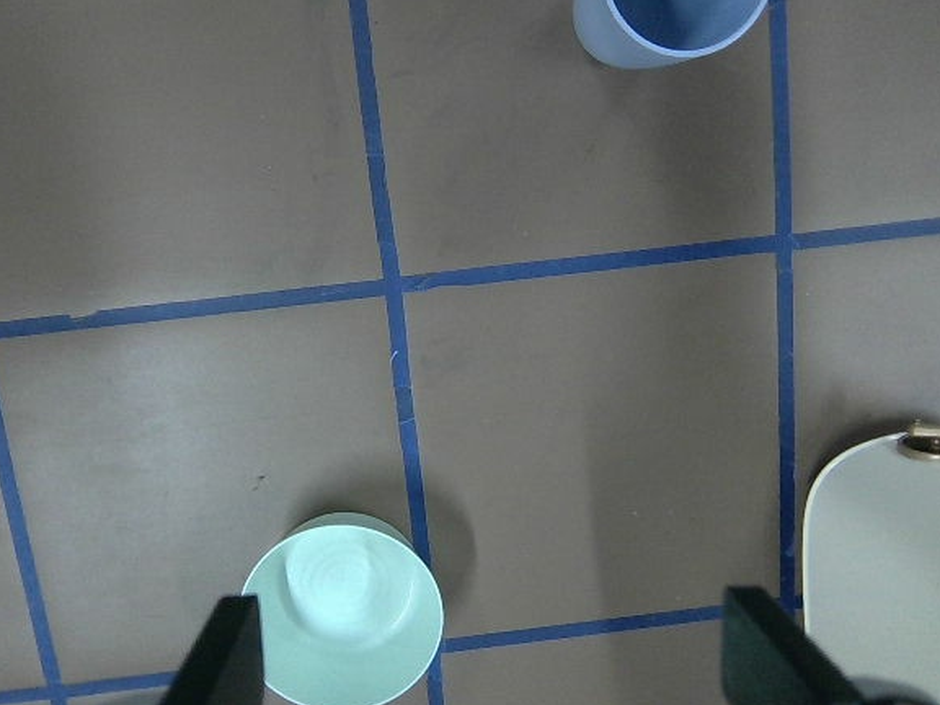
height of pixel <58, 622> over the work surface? Pixel <58, 622> is 0.0 centimetres above the work surface.
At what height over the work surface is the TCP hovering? To bring its tips level with the work surface, the hand must descend 29.9 centimetres.
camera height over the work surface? The camera is 44.5 centimetres above the work surface.
